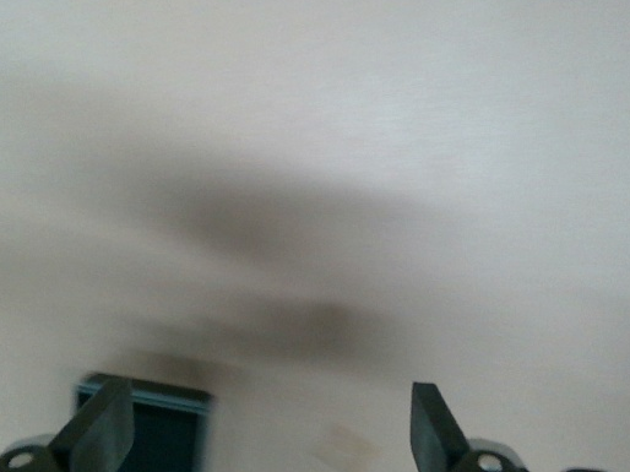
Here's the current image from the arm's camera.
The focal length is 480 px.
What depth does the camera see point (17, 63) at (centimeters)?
24.4cm.
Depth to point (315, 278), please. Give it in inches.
The camera is 9.9in from point (315, 278).
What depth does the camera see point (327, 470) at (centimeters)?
About 26.6cm.
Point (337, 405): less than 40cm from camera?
Yes
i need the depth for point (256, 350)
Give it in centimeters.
It's about 25.9cm away.
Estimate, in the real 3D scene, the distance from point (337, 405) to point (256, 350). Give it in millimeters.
Straight line: 53mm.
